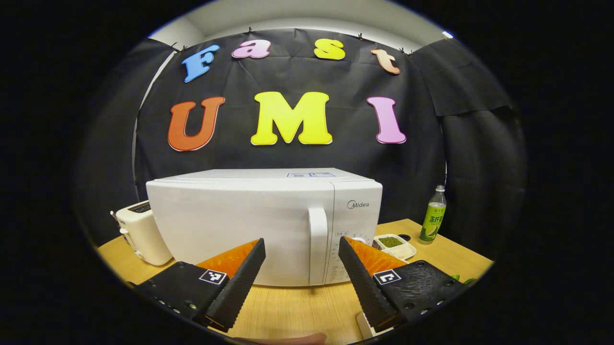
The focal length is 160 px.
Query: Give me the range from the camera to the white microwave at pixel (x=230, y=220). (in cm) Digits only.
Result: 17.9
Query: From where this photo was taken, how far away is pixel (x=292, y=130)? (in cm) Digits only.
Result: 58.5
Query: distance camera the vertical door handle at pixel (x=317, y=244)
(in cm) Digits only.
Result: 17.6
